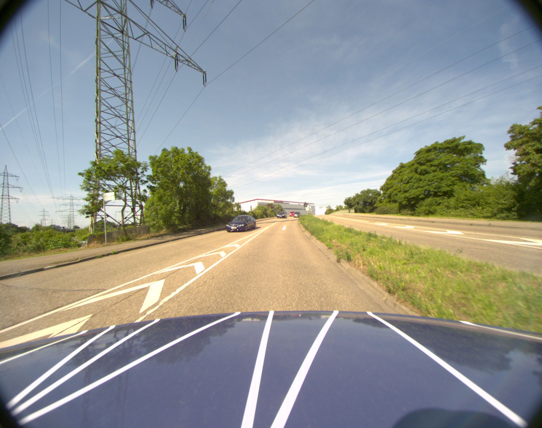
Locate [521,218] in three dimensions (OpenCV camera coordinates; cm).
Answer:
(1822, 17, 1393)

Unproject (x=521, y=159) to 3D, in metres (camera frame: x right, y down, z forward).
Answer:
(15.93, -3.61, 12.17)

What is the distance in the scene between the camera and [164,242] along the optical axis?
1237cm

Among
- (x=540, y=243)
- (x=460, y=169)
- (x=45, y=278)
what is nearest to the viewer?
(x=45, y=278)

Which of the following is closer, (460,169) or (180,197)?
(180,197)

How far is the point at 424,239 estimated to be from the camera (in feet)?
27.5

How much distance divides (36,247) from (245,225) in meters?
18.7

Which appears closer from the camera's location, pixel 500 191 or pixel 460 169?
pixel 500 191

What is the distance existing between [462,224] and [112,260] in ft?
71.1

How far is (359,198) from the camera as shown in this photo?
47.9 meters

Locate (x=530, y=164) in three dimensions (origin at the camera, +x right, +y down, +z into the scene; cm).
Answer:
(1538, -310, 1135)

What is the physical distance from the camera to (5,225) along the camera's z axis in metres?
12.2

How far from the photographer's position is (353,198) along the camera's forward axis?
49.3m

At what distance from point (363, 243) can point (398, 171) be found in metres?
34.7

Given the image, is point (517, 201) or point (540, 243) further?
point (517, 201)

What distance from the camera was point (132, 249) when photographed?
33.8 ft

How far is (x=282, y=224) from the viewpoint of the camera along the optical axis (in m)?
23.4

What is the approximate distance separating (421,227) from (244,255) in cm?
1269

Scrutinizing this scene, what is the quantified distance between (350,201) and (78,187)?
1994 inches

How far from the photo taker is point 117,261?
805 centimetres

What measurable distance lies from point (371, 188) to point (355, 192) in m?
3.92

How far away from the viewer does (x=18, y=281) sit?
5.97 meters

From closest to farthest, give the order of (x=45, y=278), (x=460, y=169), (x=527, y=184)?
(x=45, y=278) < (x=527, y=184) < (x=460, y=169)
